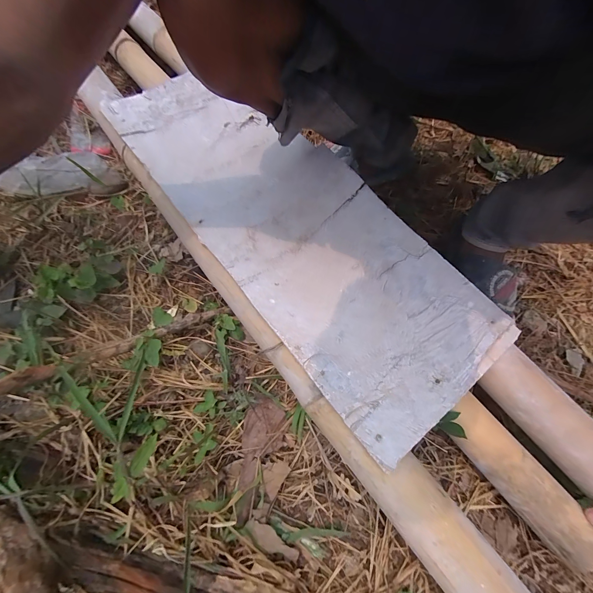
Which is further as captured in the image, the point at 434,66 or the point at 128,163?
the point at 128,163

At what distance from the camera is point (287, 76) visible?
0.877 ft

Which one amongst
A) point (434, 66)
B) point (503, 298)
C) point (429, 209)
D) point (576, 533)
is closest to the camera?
point (434, 66)

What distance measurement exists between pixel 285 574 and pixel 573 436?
1.119 feet

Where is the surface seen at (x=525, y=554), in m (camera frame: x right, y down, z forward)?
(0.276, 0.311, 0.335)

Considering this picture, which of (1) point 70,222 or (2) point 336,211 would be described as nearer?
(2) point 336,211

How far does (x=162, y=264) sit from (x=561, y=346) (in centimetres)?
67.9

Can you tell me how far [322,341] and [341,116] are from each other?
0.908 feet

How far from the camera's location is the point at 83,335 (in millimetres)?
415

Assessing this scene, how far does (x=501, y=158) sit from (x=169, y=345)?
0.81 m

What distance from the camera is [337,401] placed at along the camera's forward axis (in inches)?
12.39

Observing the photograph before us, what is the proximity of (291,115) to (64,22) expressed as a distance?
0.666 feet

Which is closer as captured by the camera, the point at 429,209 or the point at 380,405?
the point at 380,405

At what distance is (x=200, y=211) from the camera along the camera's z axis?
40.8 centimetres

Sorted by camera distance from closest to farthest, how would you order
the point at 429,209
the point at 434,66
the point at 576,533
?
the point at 434,66
the point at 576,533
the point at 429,209

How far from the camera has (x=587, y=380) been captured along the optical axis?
1.461ft

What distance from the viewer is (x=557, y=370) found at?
45.3 centimetres

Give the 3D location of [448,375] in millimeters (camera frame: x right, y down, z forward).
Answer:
(179, 93, 329)

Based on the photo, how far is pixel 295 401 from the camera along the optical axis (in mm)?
393

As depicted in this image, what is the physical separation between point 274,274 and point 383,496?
0.28 m

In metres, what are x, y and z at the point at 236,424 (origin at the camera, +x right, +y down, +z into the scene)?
(-0.080, 0.168, 0.367)

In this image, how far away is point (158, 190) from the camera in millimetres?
435

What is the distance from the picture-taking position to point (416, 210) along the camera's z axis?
22.73 inches
